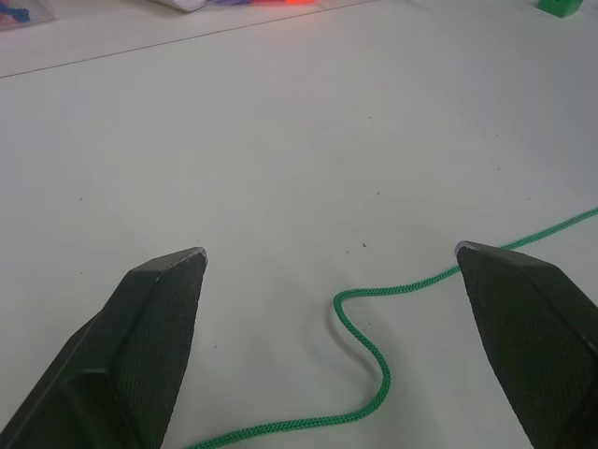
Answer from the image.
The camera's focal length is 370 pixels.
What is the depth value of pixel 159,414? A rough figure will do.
7 cm
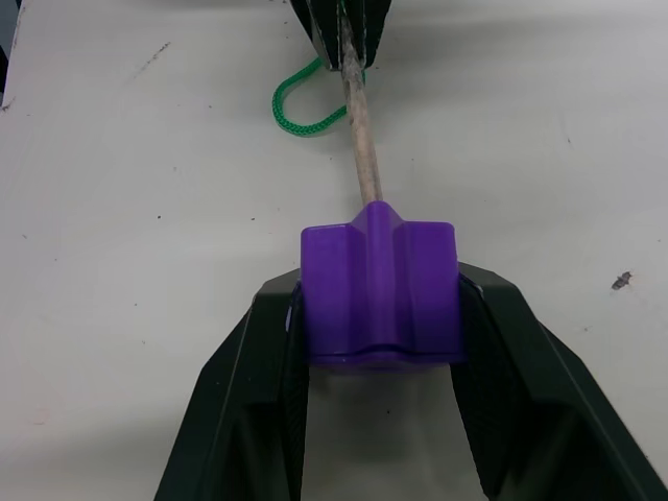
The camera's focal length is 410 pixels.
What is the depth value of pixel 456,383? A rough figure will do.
8 cm
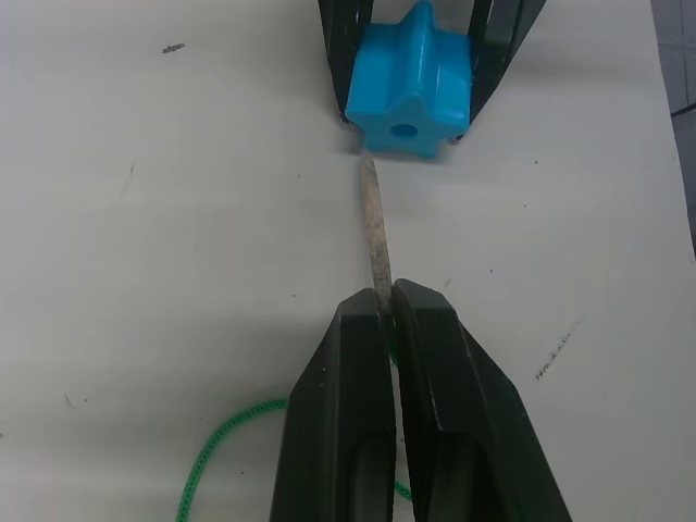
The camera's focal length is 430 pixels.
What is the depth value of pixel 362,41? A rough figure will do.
12 cm
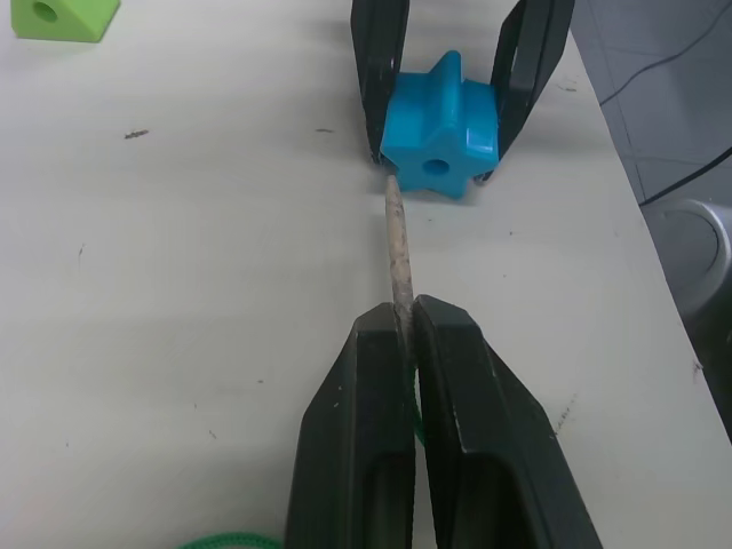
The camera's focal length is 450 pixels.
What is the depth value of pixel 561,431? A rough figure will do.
11 cm
